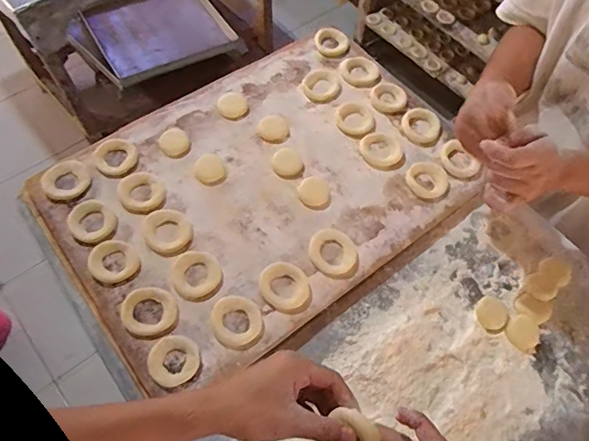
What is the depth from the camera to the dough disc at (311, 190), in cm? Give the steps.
Edges: (296, 192), (330, 192)
True span across the line of sight ~ 5.1 cm
Apparent span = 330 - 296 = 34 px
Focal length ~ 460 px
Distance = focal length * true span / apparent span = 460 * 5.1 / 34 = 69.0 cm
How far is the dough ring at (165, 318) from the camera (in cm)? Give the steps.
Edges: (119, 312), (178, 312)
True span across the line of sight ~ 7.7 cm
Apparent span = 178 - 119 = 59 px
Distance = focal length * true span / apparent span = 460 * 7.7 / 59 = 60.0 cm
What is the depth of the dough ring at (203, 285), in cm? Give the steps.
Edges: (170, 276), (222, 276)
True span across the line of sight ~ 7.1 cm
Apparent span = 222 - 170 = 52 px
Distance = focal length * true span / apparent span = 460 * 7.1 / 52 = 62.8 cm
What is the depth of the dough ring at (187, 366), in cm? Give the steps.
Edges: (146, 362), (201, 362)
True span across the line of sight ~ 6.8 cm
Apparent span = 201 - 146 = 55 px
Distance = focal length * true span / apparent span = 460 * 6.8 / 55 = 56.9 cm
